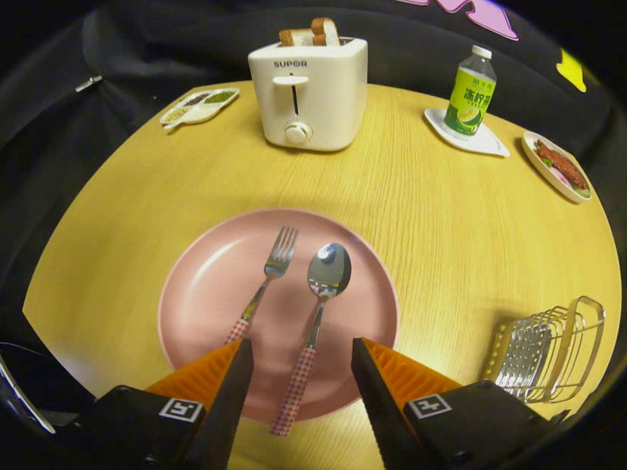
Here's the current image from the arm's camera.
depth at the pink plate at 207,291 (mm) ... 201
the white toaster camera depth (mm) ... 229
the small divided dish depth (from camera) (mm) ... 415
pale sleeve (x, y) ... No pale sleeve visible.
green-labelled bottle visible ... True.
